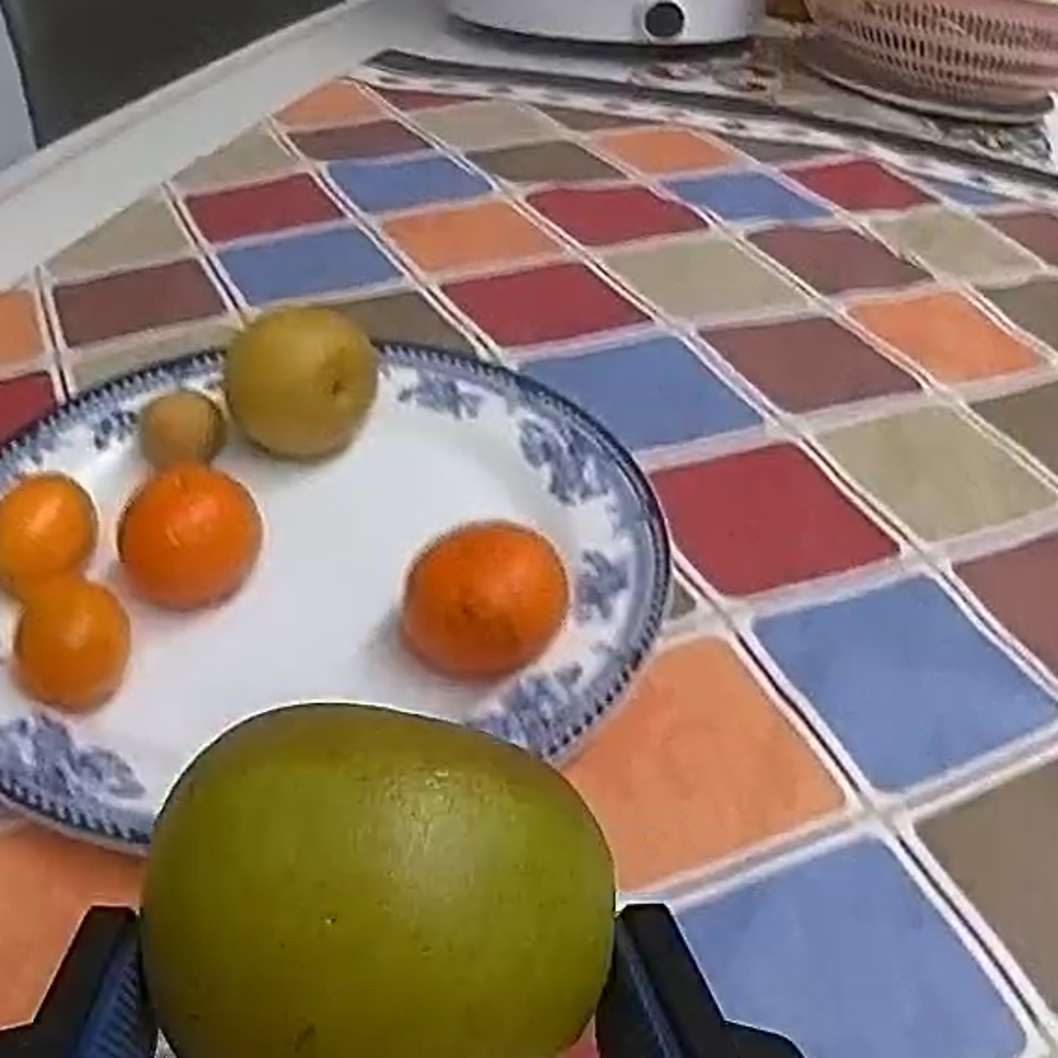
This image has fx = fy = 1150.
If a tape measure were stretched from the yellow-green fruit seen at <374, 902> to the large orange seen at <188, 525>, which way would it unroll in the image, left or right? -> Left
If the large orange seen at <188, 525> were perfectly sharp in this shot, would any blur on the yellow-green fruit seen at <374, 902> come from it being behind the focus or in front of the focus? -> In front of the focus
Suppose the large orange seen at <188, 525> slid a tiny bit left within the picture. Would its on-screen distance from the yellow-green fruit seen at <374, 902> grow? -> Yes
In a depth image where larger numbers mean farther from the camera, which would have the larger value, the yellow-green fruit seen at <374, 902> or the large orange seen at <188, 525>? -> The large orange
